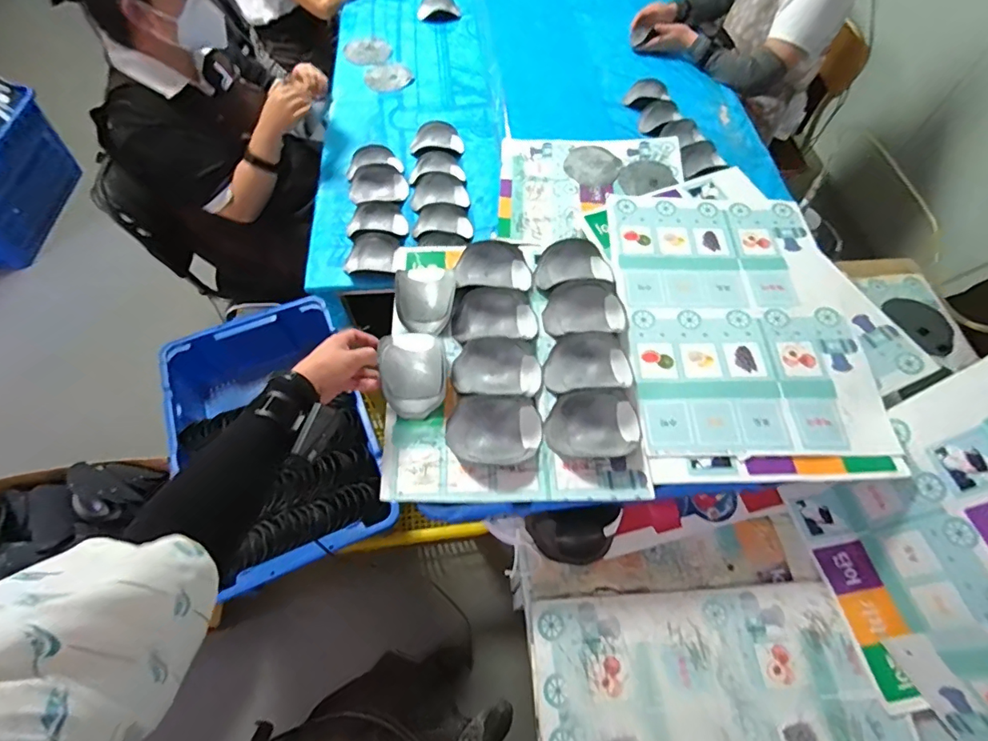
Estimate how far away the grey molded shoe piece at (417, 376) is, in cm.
74.2
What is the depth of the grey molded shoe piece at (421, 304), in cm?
81.6
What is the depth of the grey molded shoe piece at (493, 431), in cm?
70.4
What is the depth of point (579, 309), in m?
0.80
